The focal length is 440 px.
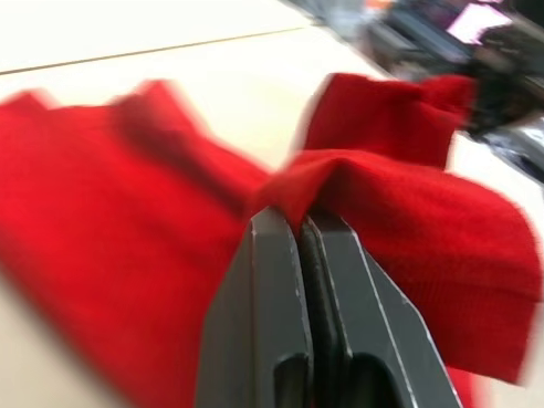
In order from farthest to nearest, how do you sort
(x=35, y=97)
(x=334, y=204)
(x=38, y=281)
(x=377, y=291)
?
(x=35, y=97)
(x=38, y=281)
(x=334, y=204)
(x=377, y=291)

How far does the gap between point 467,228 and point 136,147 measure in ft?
0.487

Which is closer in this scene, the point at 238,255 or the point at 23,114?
the point at 238,255

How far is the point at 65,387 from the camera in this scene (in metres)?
0.122

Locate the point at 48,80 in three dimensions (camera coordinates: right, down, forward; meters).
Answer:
(-0.117, -0.065, 0.215)

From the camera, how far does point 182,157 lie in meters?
0.202

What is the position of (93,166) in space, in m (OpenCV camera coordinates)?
(-0.078, -0.016, 0.184)

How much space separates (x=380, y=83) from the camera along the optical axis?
14.5 cm

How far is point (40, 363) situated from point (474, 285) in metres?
0.116

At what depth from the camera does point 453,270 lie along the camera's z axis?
3.61 inches

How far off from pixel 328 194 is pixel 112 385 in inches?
3.50

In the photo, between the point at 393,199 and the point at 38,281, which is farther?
the point at 38,281

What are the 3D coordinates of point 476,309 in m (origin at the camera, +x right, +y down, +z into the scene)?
(0.042, 0.022, 0.094)

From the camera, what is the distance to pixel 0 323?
124mm

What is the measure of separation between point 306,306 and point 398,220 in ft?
0.111

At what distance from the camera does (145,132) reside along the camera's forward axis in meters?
0.202

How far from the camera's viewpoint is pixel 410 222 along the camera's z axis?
92mm

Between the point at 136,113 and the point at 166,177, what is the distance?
0.135ft

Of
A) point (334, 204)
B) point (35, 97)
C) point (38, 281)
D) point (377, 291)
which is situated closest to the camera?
point (377, 291)

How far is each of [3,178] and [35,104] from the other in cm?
5.2

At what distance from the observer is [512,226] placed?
0.099 meters

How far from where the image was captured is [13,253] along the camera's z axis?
138 millimetres

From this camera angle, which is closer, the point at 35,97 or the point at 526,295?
the point at 526,295
